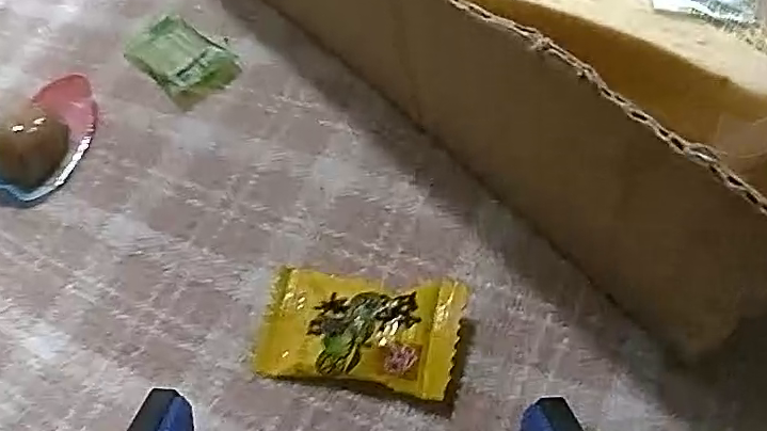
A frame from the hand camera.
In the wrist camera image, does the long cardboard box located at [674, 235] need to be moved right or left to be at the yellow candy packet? Left
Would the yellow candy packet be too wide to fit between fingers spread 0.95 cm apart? Yes
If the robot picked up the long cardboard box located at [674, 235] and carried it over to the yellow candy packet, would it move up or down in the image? Down
